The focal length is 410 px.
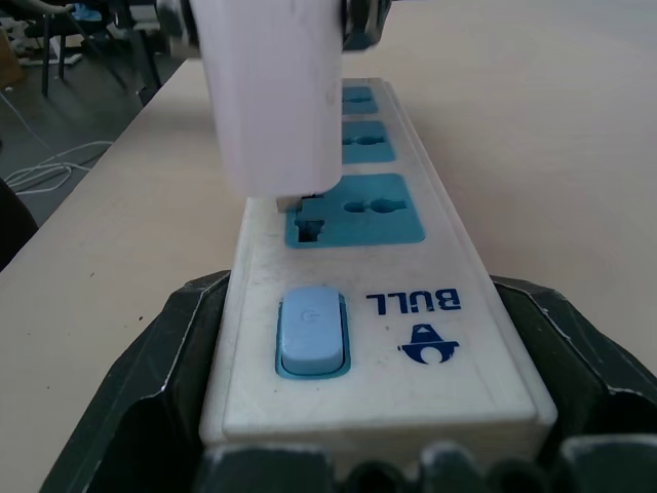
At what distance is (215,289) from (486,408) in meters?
0.052

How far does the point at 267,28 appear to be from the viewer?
62mm

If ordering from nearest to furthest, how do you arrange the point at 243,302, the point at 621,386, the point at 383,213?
1. the point at 621,386
2. the point at 243,302
3. the point at 383,213

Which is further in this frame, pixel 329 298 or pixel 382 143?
pixel 382 143

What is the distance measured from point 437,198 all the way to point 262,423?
0.070 m

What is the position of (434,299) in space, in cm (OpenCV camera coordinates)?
(2.1, 1.0, 7.5)

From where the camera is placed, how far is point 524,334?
72mm

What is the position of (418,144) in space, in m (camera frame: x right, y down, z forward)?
(0.030, -0.033, 0.130)

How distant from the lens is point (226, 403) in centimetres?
6.2

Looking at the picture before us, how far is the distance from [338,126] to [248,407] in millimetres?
52

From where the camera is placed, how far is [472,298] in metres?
0.075

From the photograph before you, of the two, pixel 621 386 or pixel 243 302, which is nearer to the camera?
pixel 621 386

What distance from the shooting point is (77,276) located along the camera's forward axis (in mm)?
152

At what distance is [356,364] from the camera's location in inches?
2.65

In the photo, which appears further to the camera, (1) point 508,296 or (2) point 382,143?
(2) point 382,143

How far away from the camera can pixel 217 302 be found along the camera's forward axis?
0.256 feet

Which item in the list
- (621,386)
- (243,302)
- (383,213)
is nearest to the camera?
(621,386)

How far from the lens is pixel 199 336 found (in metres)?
0.068

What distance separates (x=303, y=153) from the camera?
2.99 inches

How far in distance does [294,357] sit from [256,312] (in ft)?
0.045

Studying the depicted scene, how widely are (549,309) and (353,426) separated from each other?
3.8 centimetres

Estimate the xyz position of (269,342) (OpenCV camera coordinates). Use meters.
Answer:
(-0.009, 0.017, 0.070)

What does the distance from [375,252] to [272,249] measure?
0.022 metres
